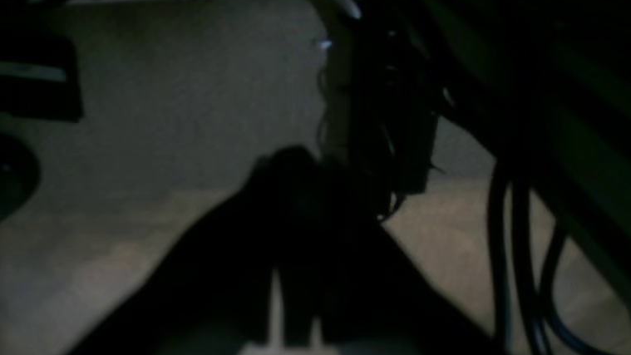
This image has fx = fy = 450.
What is the Euclidean distance between the surface at 75,196 and the surface at 121,48? (Unit: cm) 29.2 cm
Camera distance of the surface at 32,340? (Unit: cm) 96.3 cm
what depth is the surface at 75,196 at
(Unit: cm) 77.4 cm
Roughly how far is the surface at 440,263 from the surface at 36,133 in the actual scene? (Unit: cm) 76.3 cm
Give me the range from the camera to the surface at 121,48. (Unit: cm) 64.7 cm
the camera and the surface at 125,47 less than 100 cm apart? (Y/N) Y
hey which is further back, the surface at 333,139 or the surface at 440,263 the surface at 440,263
